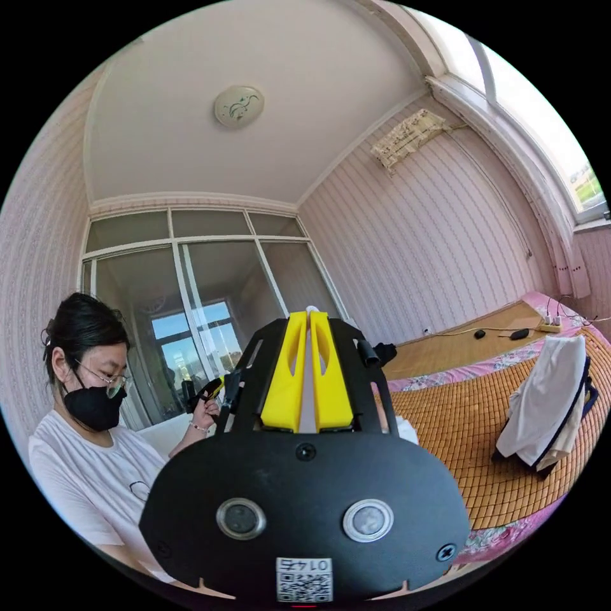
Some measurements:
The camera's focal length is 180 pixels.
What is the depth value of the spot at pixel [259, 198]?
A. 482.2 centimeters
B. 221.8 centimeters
B. 221.8 centimeters

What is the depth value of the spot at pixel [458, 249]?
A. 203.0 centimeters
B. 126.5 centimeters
B. 126.5 centimeters

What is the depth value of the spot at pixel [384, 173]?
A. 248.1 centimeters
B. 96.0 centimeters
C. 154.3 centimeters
C. 154.3 centimeters

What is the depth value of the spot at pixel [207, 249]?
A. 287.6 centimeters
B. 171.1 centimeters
B. 171.1 centimeters

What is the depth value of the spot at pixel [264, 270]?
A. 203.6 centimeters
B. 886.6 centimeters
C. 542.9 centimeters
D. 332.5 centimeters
A. 203.6 centimeters

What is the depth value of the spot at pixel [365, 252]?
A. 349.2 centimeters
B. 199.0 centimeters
B. 199.0 centimeters

